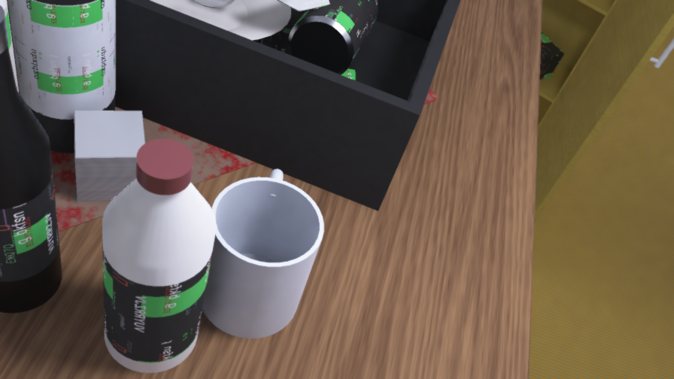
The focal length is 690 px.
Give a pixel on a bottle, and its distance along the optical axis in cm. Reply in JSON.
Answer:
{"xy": [156, 260], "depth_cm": 39.0}

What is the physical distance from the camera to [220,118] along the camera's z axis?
0.614m

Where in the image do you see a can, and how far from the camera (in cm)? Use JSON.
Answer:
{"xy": [332, 33], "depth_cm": 65.5}

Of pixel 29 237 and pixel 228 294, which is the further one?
pixel 228 294

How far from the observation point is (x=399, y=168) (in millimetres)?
679

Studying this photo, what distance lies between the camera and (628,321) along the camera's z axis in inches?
66.31

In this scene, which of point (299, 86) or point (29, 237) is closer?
point (29, 237)

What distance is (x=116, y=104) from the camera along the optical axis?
2.103 feet

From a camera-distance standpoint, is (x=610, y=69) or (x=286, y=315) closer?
(x=286, y=315)

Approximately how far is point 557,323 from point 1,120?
1477 millimetres

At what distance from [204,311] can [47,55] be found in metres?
0.224

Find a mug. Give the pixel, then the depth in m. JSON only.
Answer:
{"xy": [265, 236], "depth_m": 0.548}

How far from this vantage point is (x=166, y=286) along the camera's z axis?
0.407 m

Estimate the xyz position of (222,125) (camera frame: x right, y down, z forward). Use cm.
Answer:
(-10.2, -5.7, 62.0)

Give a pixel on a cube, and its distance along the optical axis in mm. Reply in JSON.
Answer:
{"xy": [106, 152], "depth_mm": 536}

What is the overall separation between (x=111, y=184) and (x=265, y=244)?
5.21 inches

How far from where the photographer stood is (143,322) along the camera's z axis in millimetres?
434

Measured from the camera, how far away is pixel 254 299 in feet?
1.576

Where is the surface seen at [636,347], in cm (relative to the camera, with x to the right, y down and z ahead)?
(70.6, 37.3, 163.6)

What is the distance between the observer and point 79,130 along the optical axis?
544 millimetres

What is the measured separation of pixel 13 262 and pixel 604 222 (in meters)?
1.732
